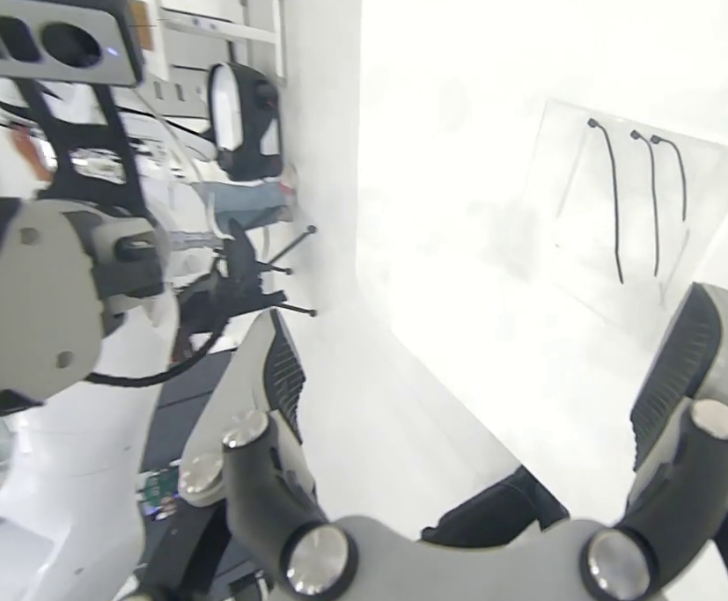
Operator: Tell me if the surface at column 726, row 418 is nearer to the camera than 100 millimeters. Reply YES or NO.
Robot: YES
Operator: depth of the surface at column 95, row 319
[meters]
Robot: About 0.173 meters
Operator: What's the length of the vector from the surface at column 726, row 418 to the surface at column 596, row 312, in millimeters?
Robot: About 172 millimeters
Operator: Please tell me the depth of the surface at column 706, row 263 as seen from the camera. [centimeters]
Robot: About 14.9 centimeters
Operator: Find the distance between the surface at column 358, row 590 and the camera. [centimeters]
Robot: About 6.0 centimeters
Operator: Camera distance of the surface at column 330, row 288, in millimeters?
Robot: About 2519 millimeters
